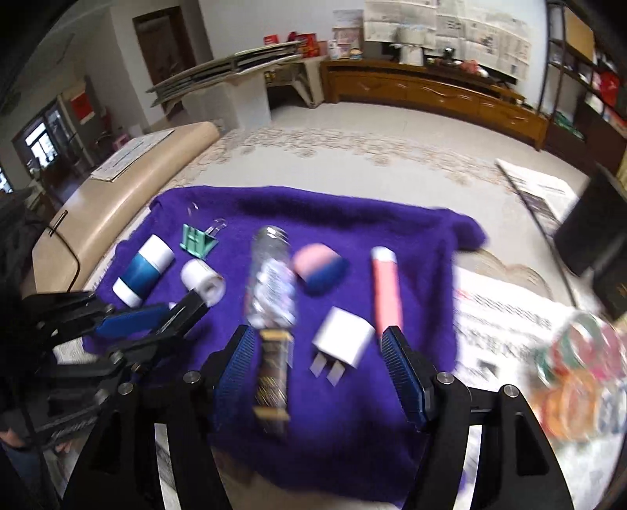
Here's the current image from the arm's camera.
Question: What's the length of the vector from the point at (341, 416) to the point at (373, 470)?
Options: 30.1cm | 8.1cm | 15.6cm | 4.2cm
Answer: 4.2cm

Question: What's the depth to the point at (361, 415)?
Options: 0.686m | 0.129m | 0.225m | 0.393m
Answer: 0.129m

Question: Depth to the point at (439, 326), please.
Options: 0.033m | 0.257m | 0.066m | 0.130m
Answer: 0.130m

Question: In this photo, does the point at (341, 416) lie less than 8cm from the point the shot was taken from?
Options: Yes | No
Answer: No

